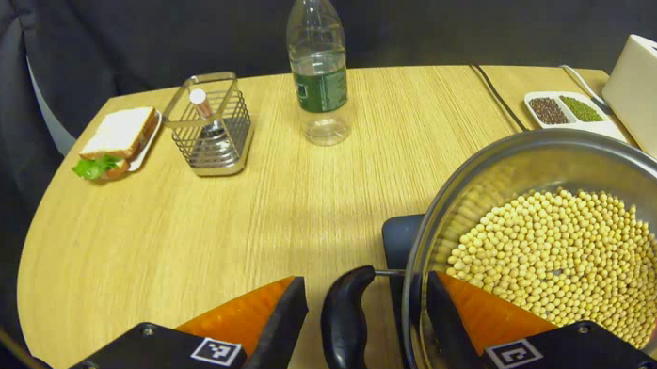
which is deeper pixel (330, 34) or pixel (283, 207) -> pixel (283, 207)
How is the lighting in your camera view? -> The tabletop is brightly and fairly evenly lit, while the backdrop is dark.
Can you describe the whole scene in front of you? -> I'm looking at a light wooden table with a dark backdrop behind it. A metal pan holding many small, round, yellowish beans or beads is on the right, with its black handle between my gripper fingers. Further back are a sandwich, a wire basket, a clear bottle with a green label and a white divided dish.
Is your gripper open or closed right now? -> My gripper is open, with its two fingers spread apart.
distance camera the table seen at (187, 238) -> about 285 mm
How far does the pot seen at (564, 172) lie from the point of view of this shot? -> about 196 mm
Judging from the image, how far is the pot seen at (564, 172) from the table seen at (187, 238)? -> about 359 mm
